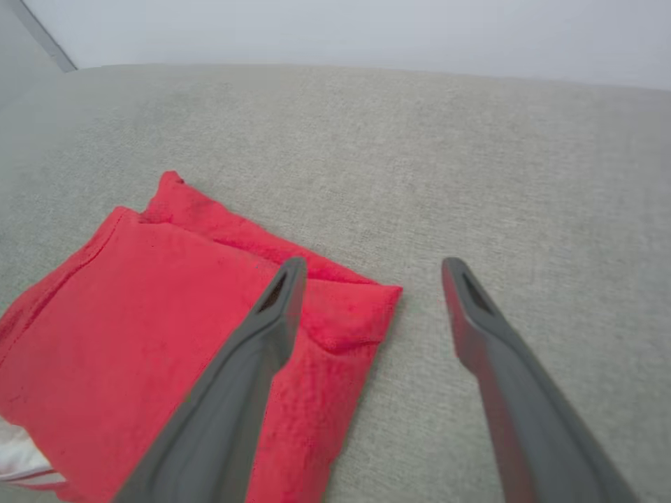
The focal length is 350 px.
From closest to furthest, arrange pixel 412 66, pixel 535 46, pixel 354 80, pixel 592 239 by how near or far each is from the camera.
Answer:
pixel 592 239
pixel 354 80
pixel 535 46
pixel 412 66

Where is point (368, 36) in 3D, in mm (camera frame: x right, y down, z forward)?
(50, -332, 512)

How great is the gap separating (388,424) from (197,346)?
0.108 m

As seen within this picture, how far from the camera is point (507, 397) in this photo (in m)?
0.063

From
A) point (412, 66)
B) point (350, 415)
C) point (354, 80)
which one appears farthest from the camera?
point (412, 66)

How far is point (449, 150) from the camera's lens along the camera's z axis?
261 millimetres

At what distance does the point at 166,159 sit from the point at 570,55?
510mm

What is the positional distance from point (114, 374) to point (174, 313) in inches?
1.67

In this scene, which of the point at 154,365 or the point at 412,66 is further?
the point at 412,66

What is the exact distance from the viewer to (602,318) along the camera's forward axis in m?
0.167

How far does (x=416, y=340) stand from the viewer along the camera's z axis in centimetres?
18.3

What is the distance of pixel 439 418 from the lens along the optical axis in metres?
0.162

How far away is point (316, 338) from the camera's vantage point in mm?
167

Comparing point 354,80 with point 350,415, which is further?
point 354,80

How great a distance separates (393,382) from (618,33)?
508mm

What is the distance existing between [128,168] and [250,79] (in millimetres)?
173

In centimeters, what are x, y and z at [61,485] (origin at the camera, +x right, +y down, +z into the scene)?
(-14.5, 12.4, 18.4)

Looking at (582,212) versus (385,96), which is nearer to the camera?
(582,212)

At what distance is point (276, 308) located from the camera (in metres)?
0.086

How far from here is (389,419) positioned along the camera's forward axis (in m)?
0.167

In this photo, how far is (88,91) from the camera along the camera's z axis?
485 mm

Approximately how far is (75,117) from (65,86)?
0.491 feet

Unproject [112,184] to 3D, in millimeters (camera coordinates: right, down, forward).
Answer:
(-201, -62, 323)
